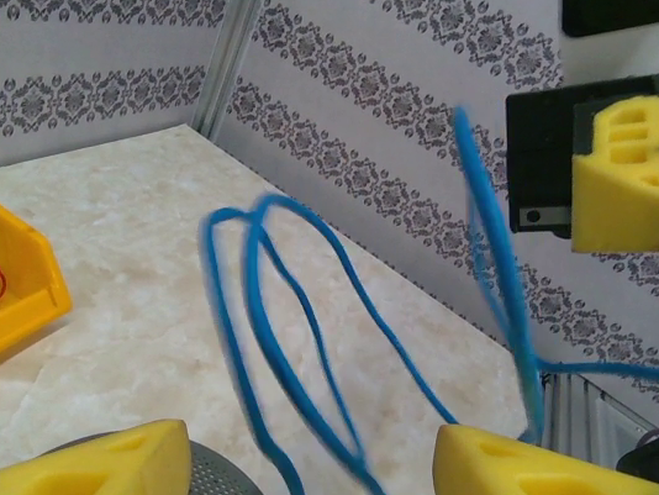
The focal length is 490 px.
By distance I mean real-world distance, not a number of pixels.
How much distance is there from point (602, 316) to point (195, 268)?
0.589 metres

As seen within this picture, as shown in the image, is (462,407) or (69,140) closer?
(462,407)

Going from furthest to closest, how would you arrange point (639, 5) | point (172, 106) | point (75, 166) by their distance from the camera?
point (172, 106) > point (75, 166) > point (639, 5)

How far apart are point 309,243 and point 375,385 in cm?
25.1

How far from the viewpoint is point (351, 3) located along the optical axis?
0.716m

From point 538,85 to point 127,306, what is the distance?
1.901ft

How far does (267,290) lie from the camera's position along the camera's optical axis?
600mm

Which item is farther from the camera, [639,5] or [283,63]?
[283,63]

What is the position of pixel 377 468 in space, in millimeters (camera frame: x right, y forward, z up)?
(46, 466, -216)

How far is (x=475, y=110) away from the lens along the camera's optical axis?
0.700 metres

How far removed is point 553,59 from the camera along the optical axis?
25.22 inches

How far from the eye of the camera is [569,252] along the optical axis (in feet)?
2.340

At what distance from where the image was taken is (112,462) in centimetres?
7.0

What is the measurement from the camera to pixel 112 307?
1.555ft

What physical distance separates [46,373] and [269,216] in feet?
1.329

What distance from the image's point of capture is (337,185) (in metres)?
0.830

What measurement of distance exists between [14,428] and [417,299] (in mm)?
543

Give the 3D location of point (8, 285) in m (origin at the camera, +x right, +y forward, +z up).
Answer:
(-0.293, 0.425, -0.035)

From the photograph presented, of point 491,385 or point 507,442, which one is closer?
point 507,442

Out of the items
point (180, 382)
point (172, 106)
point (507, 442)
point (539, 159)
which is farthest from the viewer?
point (172, 106)

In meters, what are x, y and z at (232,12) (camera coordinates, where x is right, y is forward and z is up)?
(-0.152, 0.769, 0.367)

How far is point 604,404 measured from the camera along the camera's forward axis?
0.737 metres

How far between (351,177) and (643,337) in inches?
19.62
